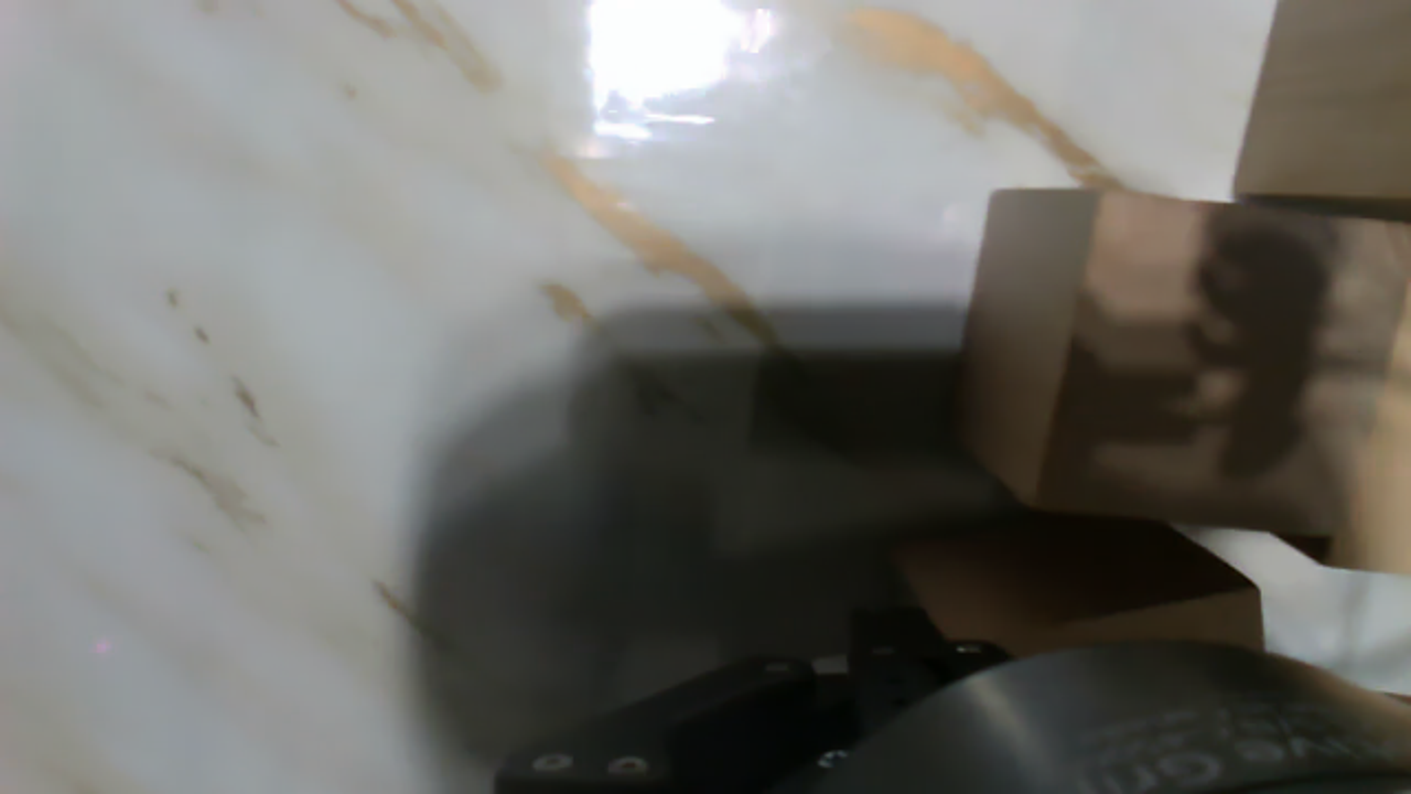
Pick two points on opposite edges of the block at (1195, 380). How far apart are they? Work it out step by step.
Actual size ≈ 5.7 cm
Edge pixels: (1179, 521), (1217, 203)
Size in pixels = √((1217 - 1179)² + (521 - 203)²) = 320 px
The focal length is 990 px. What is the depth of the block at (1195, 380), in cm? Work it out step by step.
Depth = focal length × actual size / size in pixels = 990 × 5.7 / 320 = 17.6 cm
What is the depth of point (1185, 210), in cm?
17.1
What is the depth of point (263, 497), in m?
0.236
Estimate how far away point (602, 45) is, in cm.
21.7
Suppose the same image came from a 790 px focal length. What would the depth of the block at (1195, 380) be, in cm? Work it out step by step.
Depth = focal length × actual size / size in pixels = 790 × 5.7 / 320 = 14.1 cm
